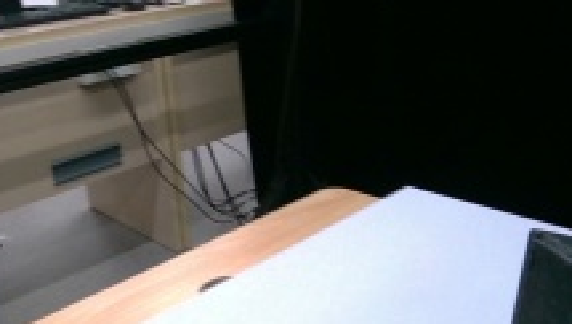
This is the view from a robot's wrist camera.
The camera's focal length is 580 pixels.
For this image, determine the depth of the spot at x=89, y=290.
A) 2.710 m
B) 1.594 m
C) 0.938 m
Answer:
B) 1.594 m
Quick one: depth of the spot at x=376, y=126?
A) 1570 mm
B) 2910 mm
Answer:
A) 1570 mm
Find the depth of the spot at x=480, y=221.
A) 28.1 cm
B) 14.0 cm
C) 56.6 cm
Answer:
C) 56.6 cm
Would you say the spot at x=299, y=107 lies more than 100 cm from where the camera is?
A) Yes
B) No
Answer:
A) Yes
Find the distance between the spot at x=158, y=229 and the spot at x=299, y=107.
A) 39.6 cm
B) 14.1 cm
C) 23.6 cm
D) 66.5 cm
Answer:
D) 66.5 cm
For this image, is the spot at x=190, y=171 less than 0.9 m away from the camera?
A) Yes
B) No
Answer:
B) No
